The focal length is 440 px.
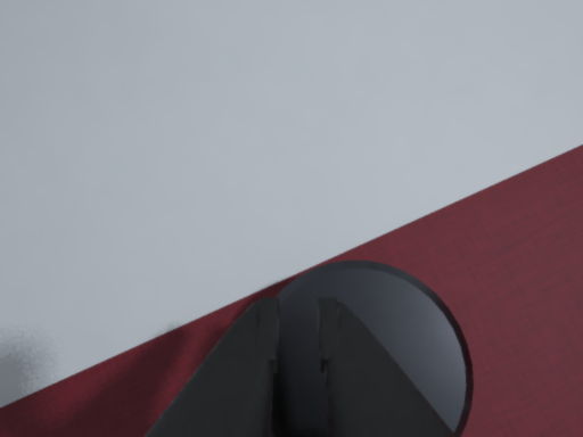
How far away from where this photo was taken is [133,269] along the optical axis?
0.714ft

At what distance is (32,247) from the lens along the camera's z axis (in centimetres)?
22.4

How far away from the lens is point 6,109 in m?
0.246

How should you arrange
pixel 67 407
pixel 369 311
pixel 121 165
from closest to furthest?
1. pixel 369 311
2. pixel 67 407
3. pixel 121 165

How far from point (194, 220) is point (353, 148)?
88mm

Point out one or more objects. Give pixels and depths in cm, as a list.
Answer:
- can (392,321): 16.8 cm

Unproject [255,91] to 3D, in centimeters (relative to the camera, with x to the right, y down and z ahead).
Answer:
(-1.9, -6.8, 23.8)

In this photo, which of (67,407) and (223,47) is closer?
(67,407)

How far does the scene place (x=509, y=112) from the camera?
225 mm

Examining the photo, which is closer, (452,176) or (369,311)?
(369,311)

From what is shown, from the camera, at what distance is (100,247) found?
8.73 inches

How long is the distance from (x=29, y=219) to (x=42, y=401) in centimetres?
9.0

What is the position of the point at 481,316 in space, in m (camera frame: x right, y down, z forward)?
(0.085, 0.044, 0.200)

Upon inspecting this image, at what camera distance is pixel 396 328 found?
167 millimetres

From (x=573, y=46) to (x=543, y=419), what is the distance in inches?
7.31

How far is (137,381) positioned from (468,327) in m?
0.152

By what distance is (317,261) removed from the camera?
0.698ft

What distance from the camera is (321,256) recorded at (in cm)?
21.3
